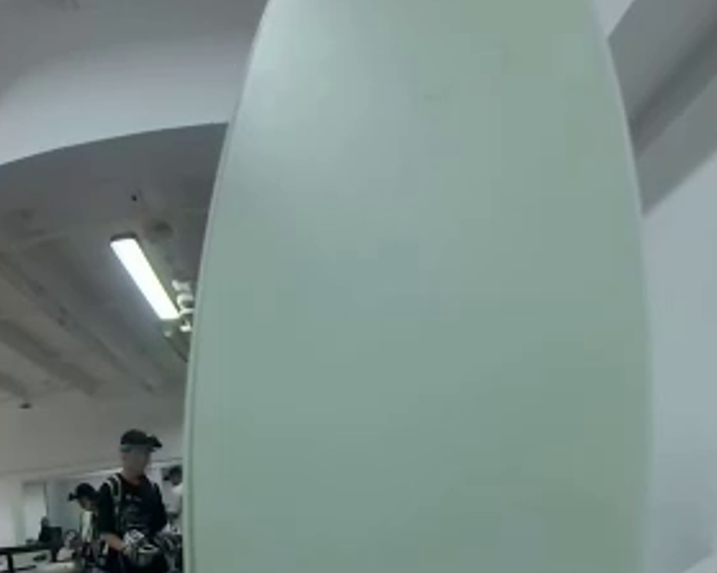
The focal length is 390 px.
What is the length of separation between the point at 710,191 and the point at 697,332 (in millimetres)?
212

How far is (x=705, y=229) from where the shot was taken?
45.0 centimetres

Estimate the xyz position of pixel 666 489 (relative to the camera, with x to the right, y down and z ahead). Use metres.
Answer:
(0.530, 0.322, 0.474)

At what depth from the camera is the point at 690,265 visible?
1.564 feet

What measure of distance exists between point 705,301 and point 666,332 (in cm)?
8.9

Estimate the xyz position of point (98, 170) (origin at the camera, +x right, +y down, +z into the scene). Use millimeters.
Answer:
(-898, -438, 1297)

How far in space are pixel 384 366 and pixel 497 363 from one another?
17 mm

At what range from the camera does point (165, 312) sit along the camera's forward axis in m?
3.37

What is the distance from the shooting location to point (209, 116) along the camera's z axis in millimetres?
1268

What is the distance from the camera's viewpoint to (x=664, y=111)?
0.51 m

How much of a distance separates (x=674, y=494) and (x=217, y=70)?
179.3 centimetres

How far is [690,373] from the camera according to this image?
46.4cm

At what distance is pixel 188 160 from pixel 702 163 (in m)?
1.43

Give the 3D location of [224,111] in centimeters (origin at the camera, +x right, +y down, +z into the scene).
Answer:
(-43.7, -58.1, 128.5)

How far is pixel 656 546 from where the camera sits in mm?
467

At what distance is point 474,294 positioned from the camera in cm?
5.7

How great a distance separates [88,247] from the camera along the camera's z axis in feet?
10.61
